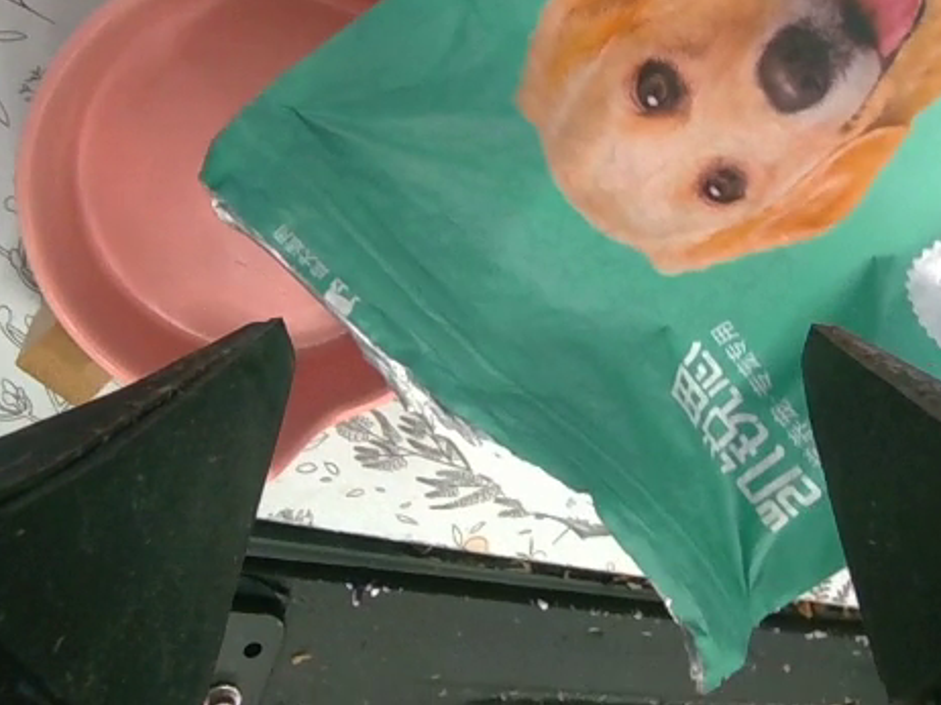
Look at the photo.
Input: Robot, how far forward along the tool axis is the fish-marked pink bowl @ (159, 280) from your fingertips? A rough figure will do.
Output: 6 centimeters ahead.
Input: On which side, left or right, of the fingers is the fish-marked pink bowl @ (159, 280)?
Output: I'm going with left.
